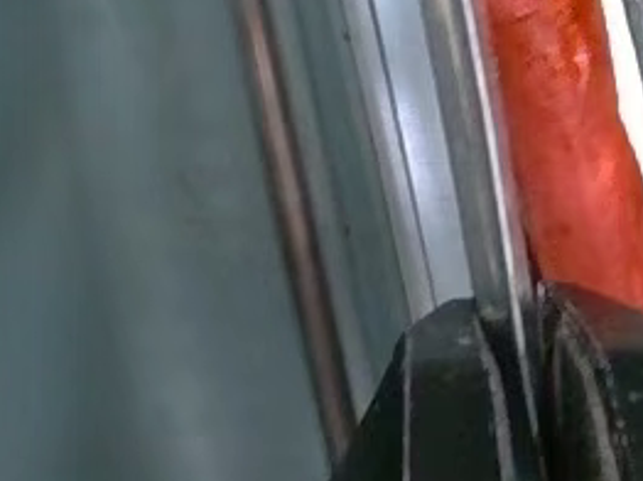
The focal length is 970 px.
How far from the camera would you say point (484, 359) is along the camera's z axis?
7.6 centimetres

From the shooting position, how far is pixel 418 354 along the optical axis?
0.078 metres

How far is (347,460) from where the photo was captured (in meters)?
0.071

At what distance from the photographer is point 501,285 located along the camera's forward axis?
85 millimetres

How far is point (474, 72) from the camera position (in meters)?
0.089

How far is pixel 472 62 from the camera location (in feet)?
0.292

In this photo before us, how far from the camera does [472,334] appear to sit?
0.261ft

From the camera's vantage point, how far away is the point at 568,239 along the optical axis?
0.108m
